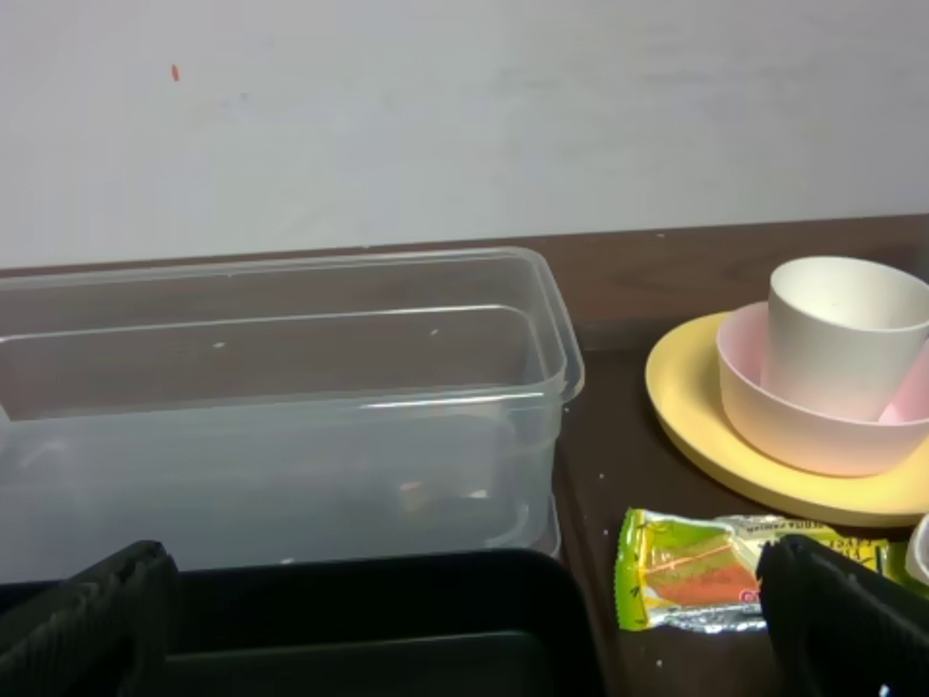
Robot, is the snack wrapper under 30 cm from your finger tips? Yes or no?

Yes.

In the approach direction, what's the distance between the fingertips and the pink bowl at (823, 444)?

18.1 cm.

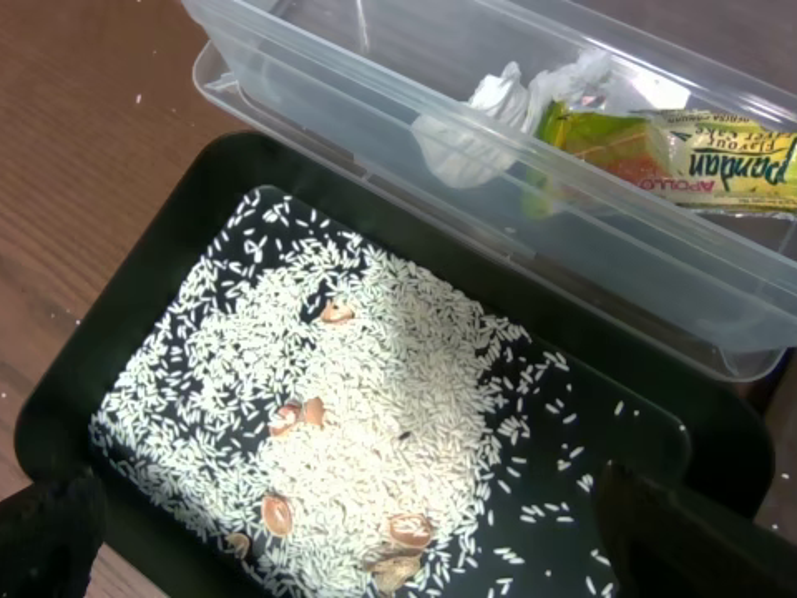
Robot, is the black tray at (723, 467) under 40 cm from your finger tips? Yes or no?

Yes.

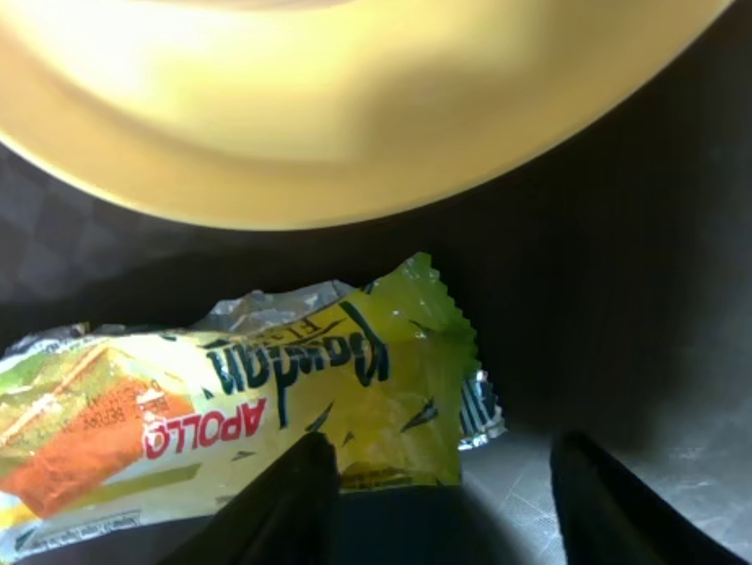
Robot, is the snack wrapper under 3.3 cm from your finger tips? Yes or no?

No.

